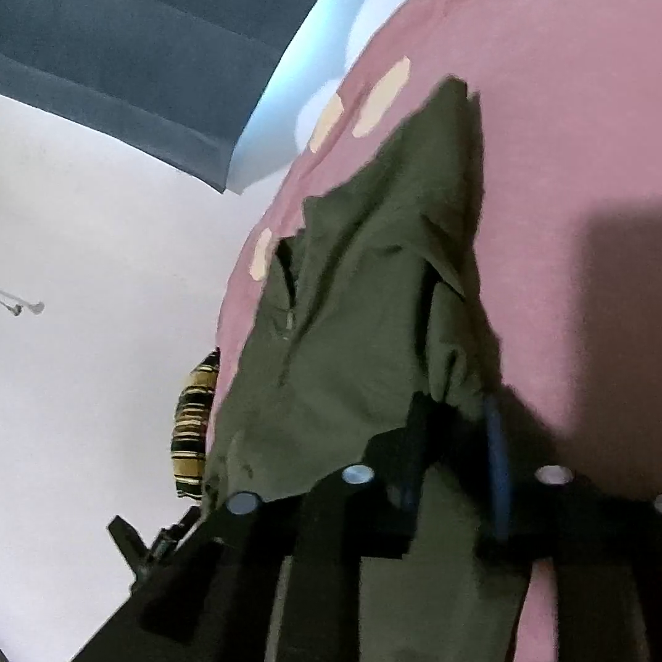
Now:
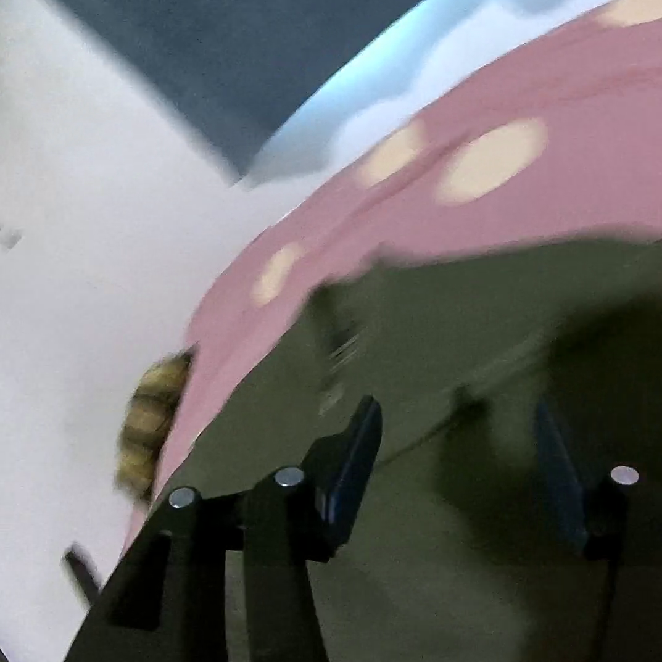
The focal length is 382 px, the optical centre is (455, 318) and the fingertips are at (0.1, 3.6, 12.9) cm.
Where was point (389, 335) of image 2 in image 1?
[312, 257]
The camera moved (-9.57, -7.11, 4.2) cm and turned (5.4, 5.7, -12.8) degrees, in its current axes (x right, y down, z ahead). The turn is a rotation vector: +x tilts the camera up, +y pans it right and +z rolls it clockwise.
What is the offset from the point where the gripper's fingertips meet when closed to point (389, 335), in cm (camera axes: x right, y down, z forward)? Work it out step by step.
Match in image 1: (312, 257)
Lens distortion: too large to triangulate
Depth by eye ~ 27.6 cm
Right of the camera = (x - centre x) * depth / focal length = (389 - 455) * 27.6 / 382 = -4.8 cm
Down from the camera = (y - centre y) * depth / focal length = (335 - 318) * 27.6 / 382 = 1.2 cm
Offset = (right, down, depth) - fingertips = (-4.8, 1.2, 27.6) - (0.1, 3.6, 12.9) = (-4.9, -2.4, 14.7) cm
If I closed now, would that point be between the fingertips? no
